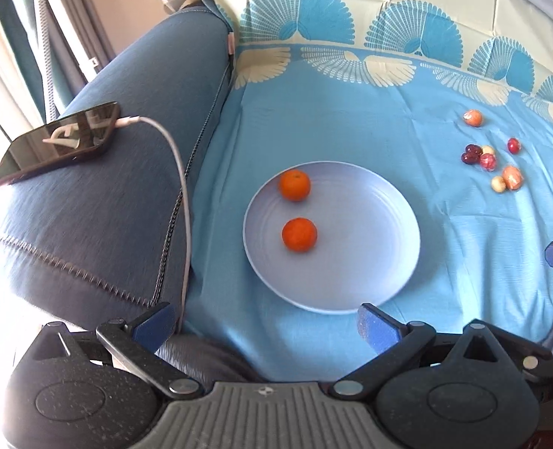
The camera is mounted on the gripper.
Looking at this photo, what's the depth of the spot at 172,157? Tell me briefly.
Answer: It's 0.291m away.
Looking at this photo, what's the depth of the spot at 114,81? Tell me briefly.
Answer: It's 0.283m away.
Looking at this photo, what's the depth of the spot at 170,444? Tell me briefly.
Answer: It's 0.038m away.
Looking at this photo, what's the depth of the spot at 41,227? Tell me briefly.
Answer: It's 0.167m away.
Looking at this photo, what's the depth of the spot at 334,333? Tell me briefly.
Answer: It's 0.264m away.
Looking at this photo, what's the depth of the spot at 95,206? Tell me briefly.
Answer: It's 0.199m away.
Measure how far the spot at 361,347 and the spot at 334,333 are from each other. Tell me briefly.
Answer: That's roughly 0.032m.
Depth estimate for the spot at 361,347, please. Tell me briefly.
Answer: It's roughly 0.256m from the lens.
